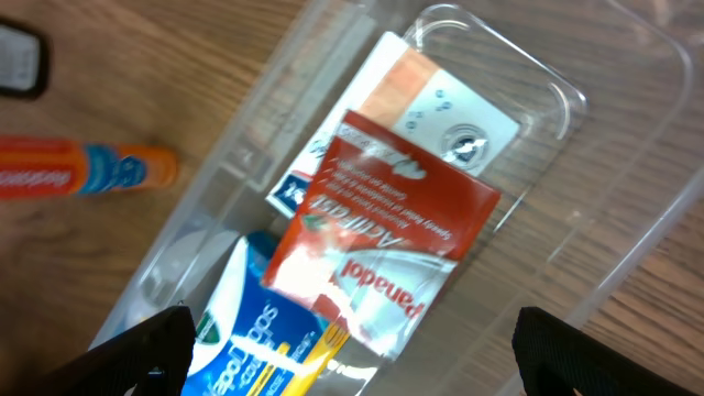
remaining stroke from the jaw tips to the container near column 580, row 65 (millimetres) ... 138
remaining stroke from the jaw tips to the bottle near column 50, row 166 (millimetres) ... 77
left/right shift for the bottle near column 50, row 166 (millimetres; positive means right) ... -135
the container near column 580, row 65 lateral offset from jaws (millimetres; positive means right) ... +128
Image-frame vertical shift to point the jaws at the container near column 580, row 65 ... up
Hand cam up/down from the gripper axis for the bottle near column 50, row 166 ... up
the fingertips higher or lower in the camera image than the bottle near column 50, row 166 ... lower
